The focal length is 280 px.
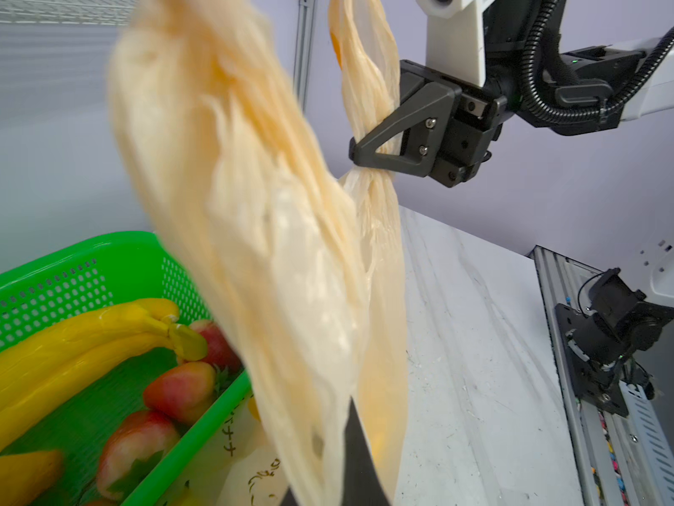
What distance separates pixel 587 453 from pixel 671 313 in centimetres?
21.0

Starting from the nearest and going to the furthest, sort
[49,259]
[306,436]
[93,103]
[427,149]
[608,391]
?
[306,436]
[427,149]
[49,259]
[93,103]
[608,391]

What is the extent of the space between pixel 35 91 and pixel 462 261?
720 mm

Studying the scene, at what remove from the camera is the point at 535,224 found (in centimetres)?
71.5

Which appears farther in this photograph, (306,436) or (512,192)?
(512,192)

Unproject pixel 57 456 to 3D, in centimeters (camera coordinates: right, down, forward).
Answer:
(-24.3, 16.5, 24.8)

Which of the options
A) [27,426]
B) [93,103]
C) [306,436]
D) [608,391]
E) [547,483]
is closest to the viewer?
[306,436]

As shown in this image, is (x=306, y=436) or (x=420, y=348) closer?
(x=306, y=436)

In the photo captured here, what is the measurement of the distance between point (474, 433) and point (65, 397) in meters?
0.457

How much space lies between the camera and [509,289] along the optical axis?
0.592 m

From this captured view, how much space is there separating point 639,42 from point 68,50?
59.6 centimetres

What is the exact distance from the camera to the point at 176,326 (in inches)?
11.26

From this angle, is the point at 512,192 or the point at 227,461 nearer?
the point at 227,461

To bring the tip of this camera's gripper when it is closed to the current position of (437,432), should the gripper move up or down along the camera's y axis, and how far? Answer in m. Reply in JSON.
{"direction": "down", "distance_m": 0.158}

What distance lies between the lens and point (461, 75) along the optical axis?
21.4cm

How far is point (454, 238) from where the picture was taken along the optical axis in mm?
696

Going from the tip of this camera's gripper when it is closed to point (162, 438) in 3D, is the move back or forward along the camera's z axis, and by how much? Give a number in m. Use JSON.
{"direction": "forward", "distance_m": 0.156}

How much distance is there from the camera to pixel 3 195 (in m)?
0.329

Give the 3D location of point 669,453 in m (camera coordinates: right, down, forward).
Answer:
(0.458, 0.258, 0.393)

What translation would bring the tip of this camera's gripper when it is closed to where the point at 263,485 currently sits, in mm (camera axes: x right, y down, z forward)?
(-70, 160, 182)

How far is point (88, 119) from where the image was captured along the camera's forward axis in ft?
1.238

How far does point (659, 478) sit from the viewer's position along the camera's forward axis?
366 millimetres

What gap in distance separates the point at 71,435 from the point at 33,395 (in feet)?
0.162

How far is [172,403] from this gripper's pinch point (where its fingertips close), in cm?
24.7

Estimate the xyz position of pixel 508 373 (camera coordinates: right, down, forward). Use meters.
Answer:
(0.264, 0.173, 0.439)

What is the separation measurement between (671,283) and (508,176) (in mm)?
390

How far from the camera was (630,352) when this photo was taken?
1.430 ft
